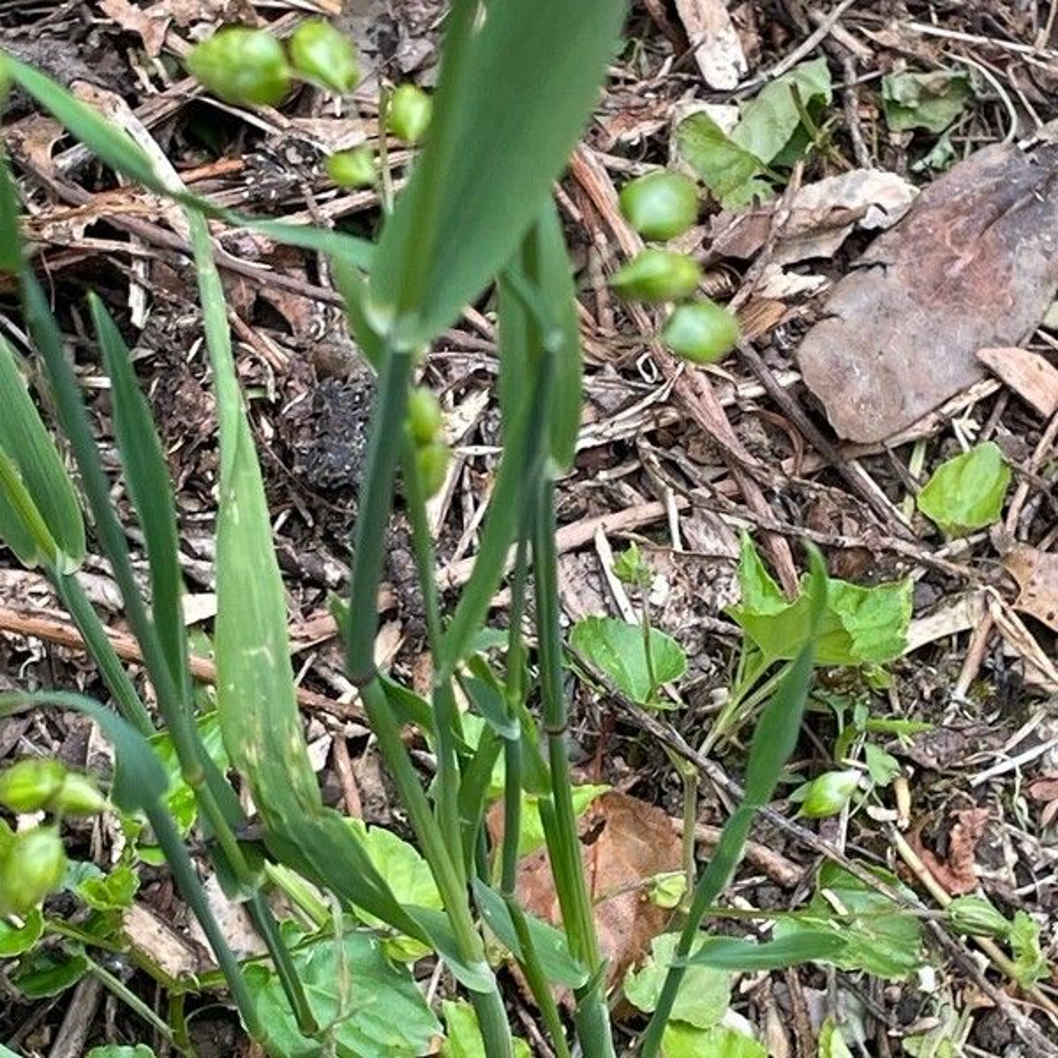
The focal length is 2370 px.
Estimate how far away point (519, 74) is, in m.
0.189
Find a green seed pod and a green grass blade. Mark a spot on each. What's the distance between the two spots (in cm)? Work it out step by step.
Green seed pod: pixel (242, 66), depth ≈ 21.8 cm
Green grass blade: pixel (517, 454), depth ≈ 22.1 cm
Gap across the image ≈ 4.4 cm
Depth gap = 22.1 - 21.8 = 0.3 cm
Distance = √(gap across the image² + depth gap²) = √(4.4² + 0.3²) = 4.4 cm
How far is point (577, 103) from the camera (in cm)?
19.0
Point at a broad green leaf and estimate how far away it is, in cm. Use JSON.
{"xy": [145, 489], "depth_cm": 24.3}
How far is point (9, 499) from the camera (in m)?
0.253
